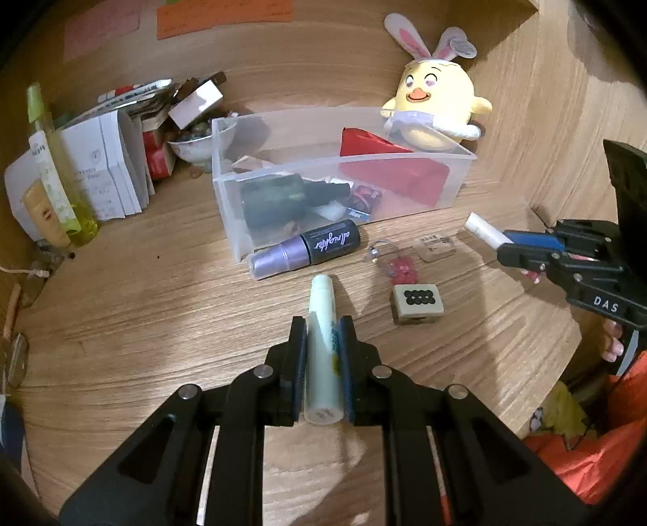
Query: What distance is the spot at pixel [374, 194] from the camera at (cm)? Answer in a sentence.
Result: The camera sees the spot at pixel [374, 194] at a depth of 20.9 cm.
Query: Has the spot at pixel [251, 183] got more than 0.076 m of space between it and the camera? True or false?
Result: True.
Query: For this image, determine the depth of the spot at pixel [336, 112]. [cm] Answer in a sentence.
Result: The spot at pixel [336, 112] has a depth from the camera of 28.5 cm.
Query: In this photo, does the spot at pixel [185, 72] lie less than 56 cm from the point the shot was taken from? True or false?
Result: True.
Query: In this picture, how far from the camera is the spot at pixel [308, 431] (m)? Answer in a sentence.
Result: The camera is separated from the spot at pixel [308, 431] by 0.117 m.
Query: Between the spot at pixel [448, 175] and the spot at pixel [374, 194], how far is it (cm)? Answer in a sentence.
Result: The spot at pixel [374, 194] and the spot at pixel [448, 175] are 9.2 cm apart.
